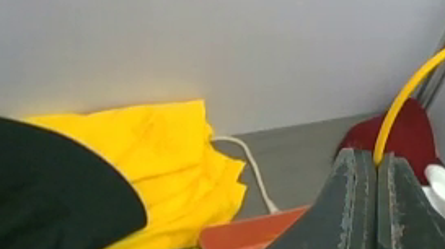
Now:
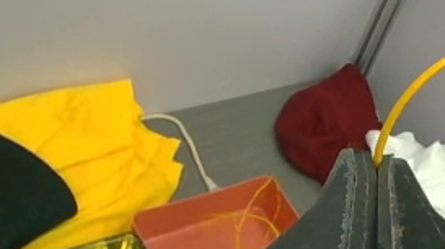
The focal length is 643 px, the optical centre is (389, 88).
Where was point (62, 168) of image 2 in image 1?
[136, 180]
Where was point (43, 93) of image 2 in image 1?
[122, 108]
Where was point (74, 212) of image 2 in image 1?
[144, 224]
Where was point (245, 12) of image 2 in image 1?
[315, 41]
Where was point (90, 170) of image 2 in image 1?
[161, 184]
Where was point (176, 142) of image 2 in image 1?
[241, 164]
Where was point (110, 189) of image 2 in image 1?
[178, 204]
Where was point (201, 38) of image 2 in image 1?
[272, 64]
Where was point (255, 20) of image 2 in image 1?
[324, 50]
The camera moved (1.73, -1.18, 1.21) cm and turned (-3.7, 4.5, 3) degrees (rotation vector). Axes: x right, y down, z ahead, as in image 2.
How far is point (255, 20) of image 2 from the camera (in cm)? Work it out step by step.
Match in image 1: (324, 50)
Lens distortion: small
Without the rotation = (324, 50) rotated by (3.7, -4.5, -3) degrees = (269, 12)
Parallax in x = 269 - 255 = 14 px
Pixels from centre = 269 - 389 = -120 px
Depth = (focal length * move right - pixels from centre * move ahead) / parallax = (643 * 1.73 - (-120) * 1.21) / 14 = (1112.39 - (-145.2)) / 14 = 1257.59 / 14 = 89.8 cm
